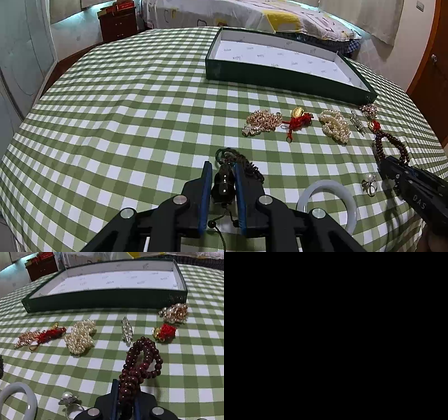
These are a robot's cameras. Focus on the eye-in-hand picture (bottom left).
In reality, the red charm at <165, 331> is three centimetres wide.
